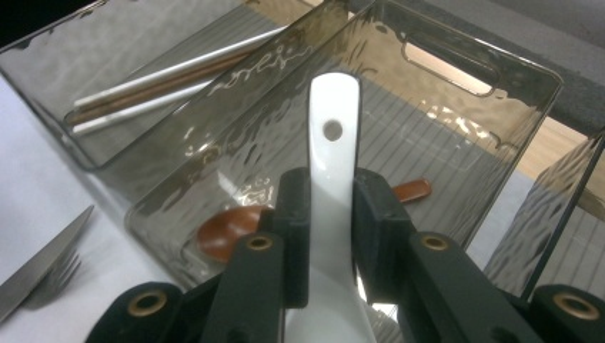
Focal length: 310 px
The white ceramic spoon seen at x=333, y=136 is how far from the camera? In mm, please. A rough figure will do. Digits only. -> 87
The surface at x=273, y=40 is how far from the camera? In mm, please. A rough figure will do. Digits only. -> 241
The surface at x=347, y=179 is how far from the camera? In mm, please. A rough figure will do. Digits only. -> 89
The surface at x=507, y=243 is how far from the camera? In mm, please. A rough figure will do. Digits only. -> 219
The surface at x=427, y=86 is how far from the camera? In mm, please. A rough figure will do. Digits only. -> 286
The surface at x=107, y=177 is how far from the camera? In mm, please. A rough figure will do. Digits only. -> 195
Which of the surface at x=79, y=192 and the surface at x=121, y=76 is at the front, depth-wise? -> surface at x=79, y=192
